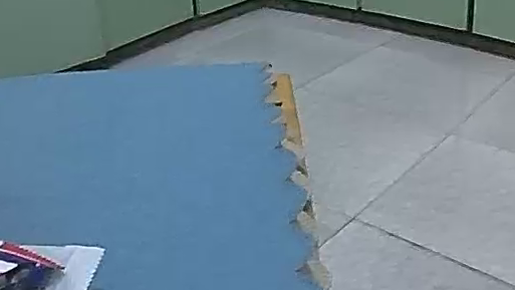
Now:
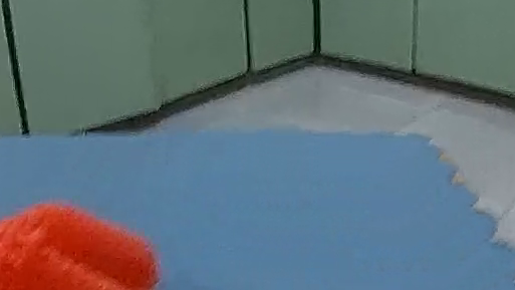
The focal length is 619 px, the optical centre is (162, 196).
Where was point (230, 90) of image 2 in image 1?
[177, 35]
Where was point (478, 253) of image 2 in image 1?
[268, 160]
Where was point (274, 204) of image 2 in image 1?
[108, 128]
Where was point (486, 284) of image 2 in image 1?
[263, 185]
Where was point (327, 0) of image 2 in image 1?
out of view
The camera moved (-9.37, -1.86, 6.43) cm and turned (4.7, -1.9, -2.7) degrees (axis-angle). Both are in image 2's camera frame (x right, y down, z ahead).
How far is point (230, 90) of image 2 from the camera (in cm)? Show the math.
In image 1: (177, 35)
Lens distortion: small
With the camera's turn undone = (177, 35) rotated by (-4.7, 1.9, 2.7) degrees = (203, 89)
Parallax in x = 203 - 230 = -27 px
Pixels from centre = 203 - 162 = 41 px
Depth = (focal length * move right - pixels from centre * move ahead) / parallax = (619 * (-9.37) - 41 * 6.43) / (-27) = (-5800.03 - 263.63) / (-27) = -6063.66 / (-27) = 224.6 cm
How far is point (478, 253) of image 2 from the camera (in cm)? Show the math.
In image 1: (268, 160)
Lens distortion: too large to triangulate
Depth by eye ≈ 30.1 cm
